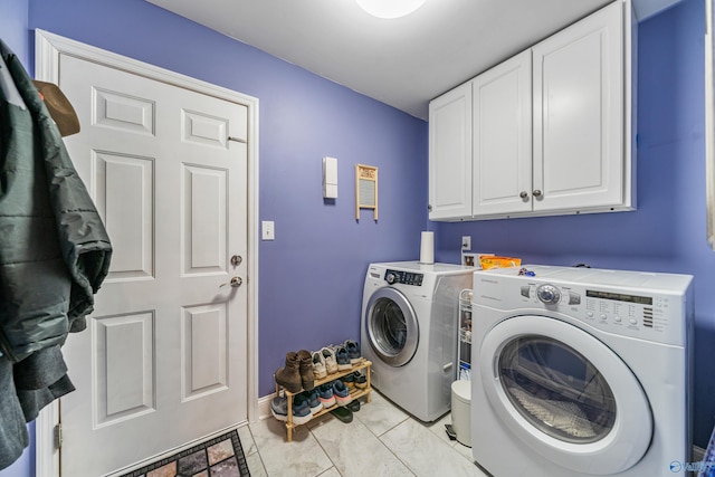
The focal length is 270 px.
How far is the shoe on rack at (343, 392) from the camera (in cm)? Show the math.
Opposite edges: (336, 379), (345, 406)
Actual size across the line of sight ~ 17.0 cm
Size in the image = sqrt((345 - 336)**2 + (406 - 379)**2) = 28 px
Depth = focal length * actual size / size in the image = 270 * 17.0 / 28 = 163.9 cm
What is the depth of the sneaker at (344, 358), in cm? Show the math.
Opposite edges: (340, 346), (345, 369)
Actual size across the line of sight ~ 15.9 cm
Size in the image = sqrt((345 - 340)**2 + (369 - 346)**2) = 24 px
Depth = focal length * actual size / size in the image = 270 * 15.9 / 24 = 178.9 cm
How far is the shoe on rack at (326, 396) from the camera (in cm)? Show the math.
Opposite edges: (323, 384), (330, 407)
Actual size across the line of sight ~ 14.4 cm
Size in the image = sqrt((330 - 323)**2 + (407 - 384)**2) = 24 px
Depth = focal length * actual size / size in the image = 270 * 14.4 / 24 = 162.0 cm
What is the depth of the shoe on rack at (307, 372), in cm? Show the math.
Opposite edges: (303, 349), (309, 390)
Actual size across the line of sight ~ 23.8 cm
Size in the image = sqrt((309 - 303)**2 + (390 - 349)**2) = 41 px
Depth = focal length * actual size / size in the image = 270 * 23.8 / 41 = 156.7 cm
